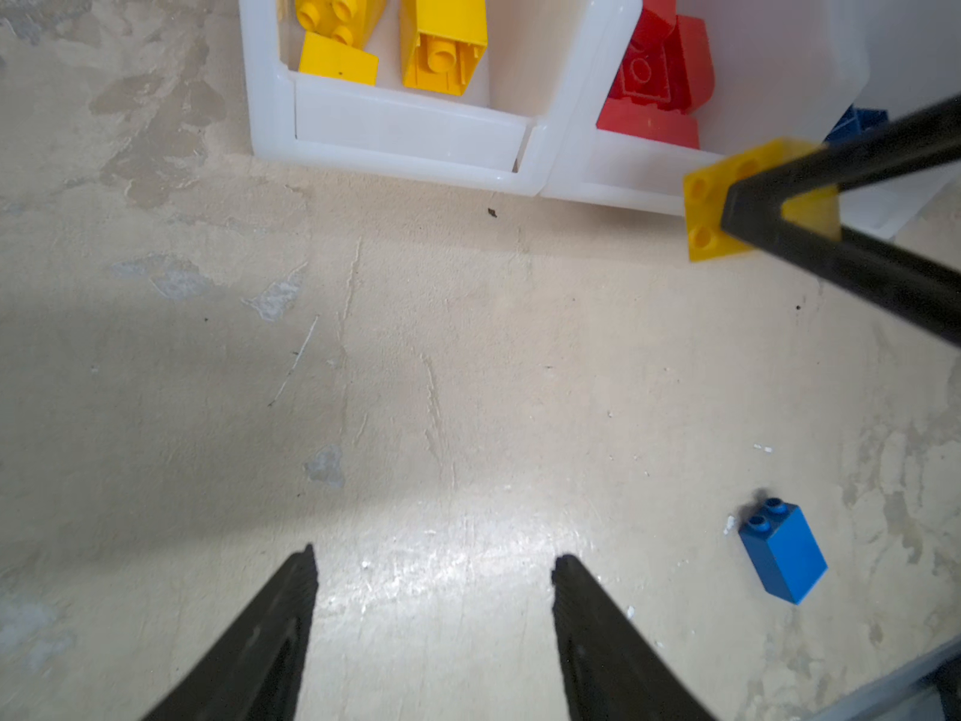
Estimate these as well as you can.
Sorting the yellow brick at (814, 208) and the blue lego at (778, 539) by pixel row counted from the top, smallest first, which ends up first in the list: the yellow brick at (814, 208) or the blue lego at (778, 539)?
Answer:
The yellow brick.
With +z pointing forward from the camera, does the blue lego at (778, 539) have the lesser z coordinate compared with the yellow brick at (814, 208)?
Answer:
No.
